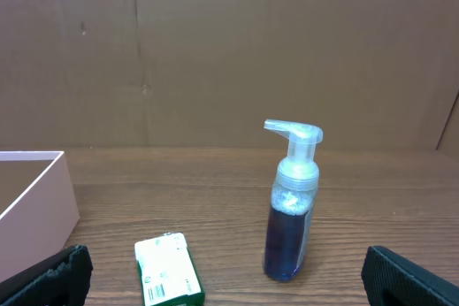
Query: Check whether the box seen at (10, 211) lies right of the TCP. True or false?
Result: False.
Query: If the hand keeps moving straight where it points, how far until the fingertips are level with the box seen at (10, 211)?
Result: 135 millimeters.
Query: How big is the gap between the gripper tips and the bottle?
Result: 199 millimeters.
